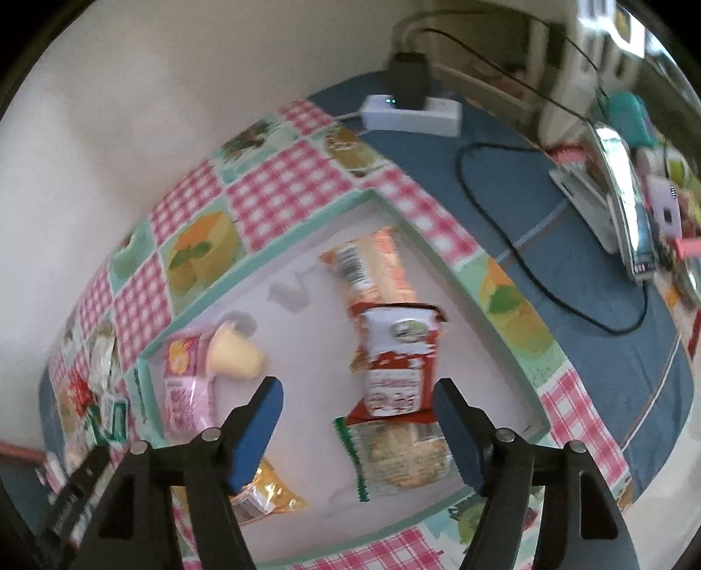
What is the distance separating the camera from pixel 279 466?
0.18 m

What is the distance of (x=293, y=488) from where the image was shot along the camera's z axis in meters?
0.17

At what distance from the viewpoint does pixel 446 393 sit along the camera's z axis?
92 mm

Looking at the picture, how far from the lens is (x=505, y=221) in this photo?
0.679ft

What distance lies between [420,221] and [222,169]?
0.27 m

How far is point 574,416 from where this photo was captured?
14.6 cm

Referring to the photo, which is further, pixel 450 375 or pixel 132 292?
pixel 132 292

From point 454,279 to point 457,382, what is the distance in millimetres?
71

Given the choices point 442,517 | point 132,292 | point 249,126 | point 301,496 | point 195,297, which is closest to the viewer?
point 442,517

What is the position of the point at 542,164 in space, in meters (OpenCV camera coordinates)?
(0.214, -0.165, 0.219)

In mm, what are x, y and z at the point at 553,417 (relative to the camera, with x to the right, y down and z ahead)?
(150, 82, 151)

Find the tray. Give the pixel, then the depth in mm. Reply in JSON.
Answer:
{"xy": [263, 259], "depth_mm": 216}

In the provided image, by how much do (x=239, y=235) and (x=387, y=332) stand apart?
203mm

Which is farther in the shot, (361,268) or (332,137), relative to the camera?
(332,137)

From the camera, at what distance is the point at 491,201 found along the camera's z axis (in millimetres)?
216

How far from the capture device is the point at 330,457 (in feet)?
0.58

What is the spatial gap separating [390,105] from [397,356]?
283 millimetres

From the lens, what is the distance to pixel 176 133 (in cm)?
27.0
